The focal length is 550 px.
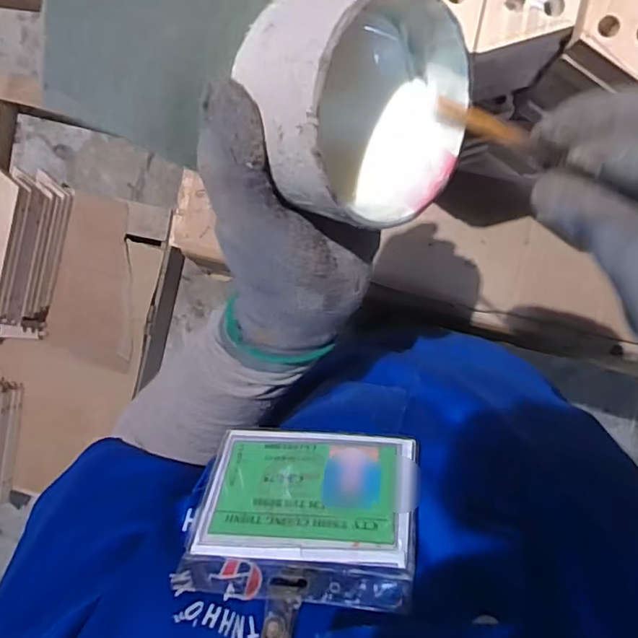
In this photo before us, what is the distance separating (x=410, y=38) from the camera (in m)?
0.216

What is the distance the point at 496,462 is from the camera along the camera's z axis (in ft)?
0.936

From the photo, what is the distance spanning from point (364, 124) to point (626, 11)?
0.479ft

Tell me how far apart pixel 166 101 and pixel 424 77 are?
0.104 m

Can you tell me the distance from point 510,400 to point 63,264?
3.964 ft

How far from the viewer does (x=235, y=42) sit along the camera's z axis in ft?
0.643

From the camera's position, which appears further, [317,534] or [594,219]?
[317,534]

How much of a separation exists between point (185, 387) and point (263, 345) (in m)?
0.074

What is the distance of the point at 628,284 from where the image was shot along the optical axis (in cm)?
17.3

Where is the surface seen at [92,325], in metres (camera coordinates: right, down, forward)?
(-0.555, 0.015, 1.349)

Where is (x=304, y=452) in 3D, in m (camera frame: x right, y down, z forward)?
(-0.007, 0.066, 0.273)

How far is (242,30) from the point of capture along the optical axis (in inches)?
7.71

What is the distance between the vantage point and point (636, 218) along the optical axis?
16.4cm

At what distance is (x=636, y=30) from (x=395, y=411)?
0.720ft

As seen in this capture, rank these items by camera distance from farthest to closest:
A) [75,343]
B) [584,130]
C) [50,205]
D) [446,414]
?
[75,343] > [50,205] > [446,414] > [584,130]

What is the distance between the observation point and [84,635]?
0.682ft

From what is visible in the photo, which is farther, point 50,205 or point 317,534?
point 50,205

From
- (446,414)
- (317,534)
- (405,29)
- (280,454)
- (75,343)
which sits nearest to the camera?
(405,29)

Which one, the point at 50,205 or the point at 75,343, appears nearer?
the point at 50,205

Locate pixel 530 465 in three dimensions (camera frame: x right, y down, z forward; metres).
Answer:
(0.110, 0.076, 0.286)

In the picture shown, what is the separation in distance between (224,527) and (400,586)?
8.2 centimetres

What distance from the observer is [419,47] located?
8.51 inches

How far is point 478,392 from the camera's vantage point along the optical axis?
1.156 feet
